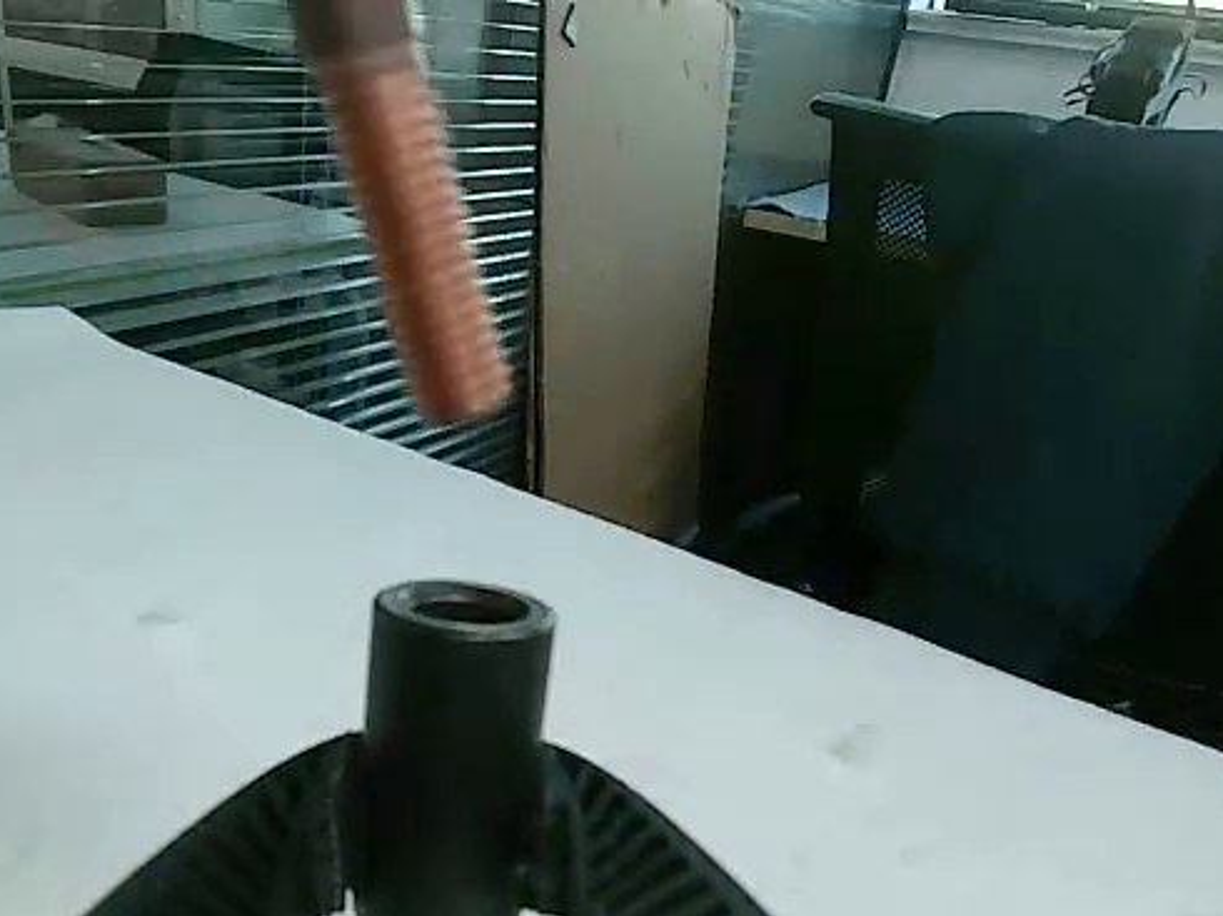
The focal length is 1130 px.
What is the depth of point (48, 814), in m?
0.315
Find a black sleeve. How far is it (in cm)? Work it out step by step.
Location: (458, 752)
Edge pixels: (347, 763), (544, 773)
Span in the image = √((544 - 347)² + (773 - 763)²) = 197 px
Real span ≈ 2.2 cm
Depth = focal length · real span / span in the image = 1130 · 2.2 / 197 = 12.6 cm
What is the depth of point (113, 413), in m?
0.578
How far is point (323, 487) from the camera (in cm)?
52.0
